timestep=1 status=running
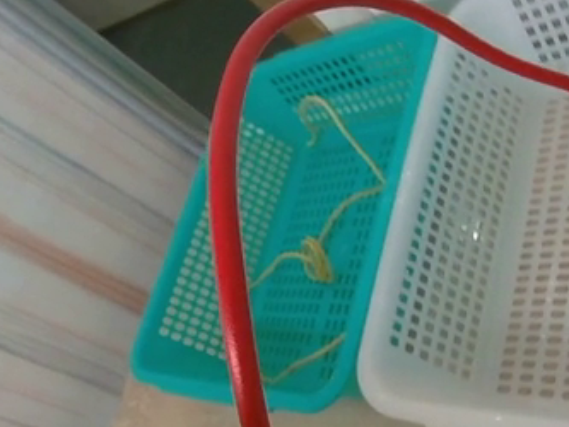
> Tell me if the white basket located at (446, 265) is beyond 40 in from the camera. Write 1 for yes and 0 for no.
0
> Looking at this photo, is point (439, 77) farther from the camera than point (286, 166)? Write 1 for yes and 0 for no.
0
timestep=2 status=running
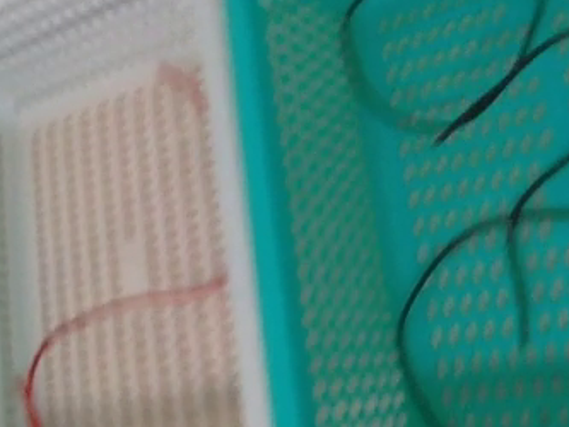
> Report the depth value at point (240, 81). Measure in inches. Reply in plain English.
The estimated depth of point (240, 81) from the camera is 12.2 in.
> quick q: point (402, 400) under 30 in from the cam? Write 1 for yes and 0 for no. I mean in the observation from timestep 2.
1
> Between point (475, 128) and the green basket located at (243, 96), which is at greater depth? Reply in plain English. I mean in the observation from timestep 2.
Seen from the camera, of point (475, 128) and the green basket located at (243, 96) the further one is point (475, 128).
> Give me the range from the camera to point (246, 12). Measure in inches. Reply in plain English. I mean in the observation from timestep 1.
Looking through the camera, point (246, 12) is about 109.7 in away.
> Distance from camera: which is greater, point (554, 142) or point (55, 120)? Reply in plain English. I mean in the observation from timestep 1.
Checking point (554, 142) against point (55, 120), the farther from the camera turns out to be point (55, 120).
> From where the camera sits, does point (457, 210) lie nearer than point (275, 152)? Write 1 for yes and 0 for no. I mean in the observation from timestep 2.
0
